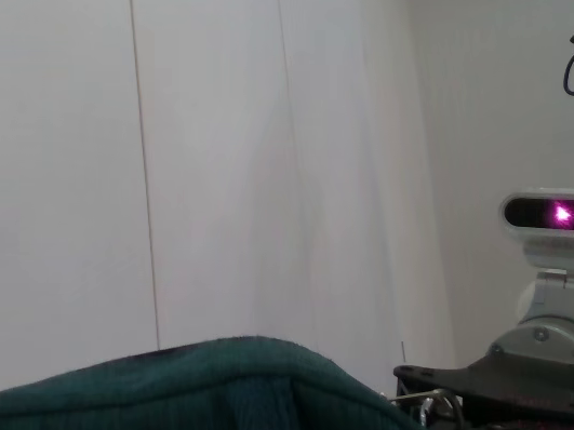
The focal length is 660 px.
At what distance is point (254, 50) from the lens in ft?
3.295

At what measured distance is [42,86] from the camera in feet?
2.065

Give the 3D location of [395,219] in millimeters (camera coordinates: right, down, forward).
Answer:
(233, 11, 1426)

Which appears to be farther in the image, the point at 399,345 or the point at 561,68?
the point at 561,68

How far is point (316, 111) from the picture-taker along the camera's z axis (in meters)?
1.163

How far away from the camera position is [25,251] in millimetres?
579

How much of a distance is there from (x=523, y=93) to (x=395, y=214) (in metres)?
0.503

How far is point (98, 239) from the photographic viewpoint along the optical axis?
25.91 inches

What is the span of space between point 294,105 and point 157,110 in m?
0.362

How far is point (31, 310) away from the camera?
0.574 meters

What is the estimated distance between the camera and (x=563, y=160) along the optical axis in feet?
5.212

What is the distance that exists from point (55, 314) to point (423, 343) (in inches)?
39.66

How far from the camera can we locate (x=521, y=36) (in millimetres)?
1661

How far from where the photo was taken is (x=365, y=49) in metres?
1.442

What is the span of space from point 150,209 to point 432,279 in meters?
1.000

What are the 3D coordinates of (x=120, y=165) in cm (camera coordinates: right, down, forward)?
(-17.9, -5.3, 70.4)

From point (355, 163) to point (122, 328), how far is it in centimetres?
71.6

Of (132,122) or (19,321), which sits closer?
(19,321)

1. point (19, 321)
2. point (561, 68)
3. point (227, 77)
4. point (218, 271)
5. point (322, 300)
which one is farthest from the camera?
point (561, 68)

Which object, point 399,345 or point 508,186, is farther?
point 508,186

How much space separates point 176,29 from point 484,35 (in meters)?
1.102

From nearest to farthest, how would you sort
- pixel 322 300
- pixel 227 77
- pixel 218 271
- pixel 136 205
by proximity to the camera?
pixel 136 205 < pixel 218 271 < pixel 227 77 < pixel 322 300

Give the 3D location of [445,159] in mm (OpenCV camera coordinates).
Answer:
(411, -144, 1727)
